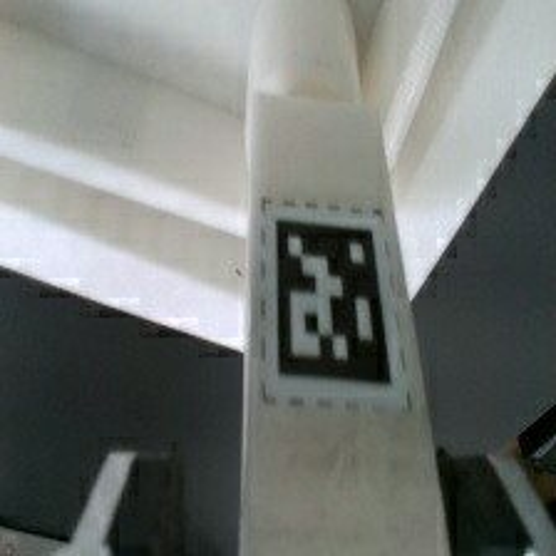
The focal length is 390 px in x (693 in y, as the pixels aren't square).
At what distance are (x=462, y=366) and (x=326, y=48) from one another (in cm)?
15.7

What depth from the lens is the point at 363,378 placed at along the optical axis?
0.068 m

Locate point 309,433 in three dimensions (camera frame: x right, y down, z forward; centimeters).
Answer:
(0.4, 1.4, 6.3)

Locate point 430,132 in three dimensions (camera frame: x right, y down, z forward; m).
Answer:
(0.040, -0.021, 0.107)

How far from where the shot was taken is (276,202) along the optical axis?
0.079 metres

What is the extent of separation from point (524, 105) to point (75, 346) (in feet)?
0.680

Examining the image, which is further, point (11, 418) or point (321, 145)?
point (11, 418)

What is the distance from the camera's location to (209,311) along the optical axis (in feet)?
0.473

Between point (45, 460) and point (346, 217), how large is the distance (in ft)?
0.903

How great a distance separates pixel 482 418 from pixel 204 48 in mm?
210

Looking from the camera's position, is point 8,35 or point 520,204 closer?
point 8,35

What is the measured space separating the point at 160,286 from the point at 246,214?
39 mm

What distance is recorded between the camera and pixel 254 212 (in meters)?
0.078

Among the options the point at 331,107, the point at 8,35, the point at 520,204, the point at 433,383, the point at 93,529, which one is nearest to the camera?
the point at 93,529

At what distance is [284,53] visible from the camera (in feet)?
0.327

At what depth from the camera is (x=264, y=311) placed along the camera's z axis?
0.070 m

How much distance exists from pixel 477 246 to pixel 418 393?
0.121 meters

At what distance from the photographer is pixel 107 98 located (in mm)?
119

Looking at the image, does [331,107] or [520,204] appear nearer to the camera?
[331,107]

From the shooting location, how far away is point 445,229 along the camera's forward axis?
0.122m

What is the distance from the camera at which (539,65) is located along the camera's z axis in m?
0.095

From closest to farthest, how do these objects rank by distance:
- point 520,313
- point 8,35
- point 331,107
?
point 331,107, point 8,35, point 520,313

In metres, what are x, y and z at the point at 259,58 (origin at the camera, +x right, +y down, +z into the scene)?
(-0.006, -0.033, 0.107)
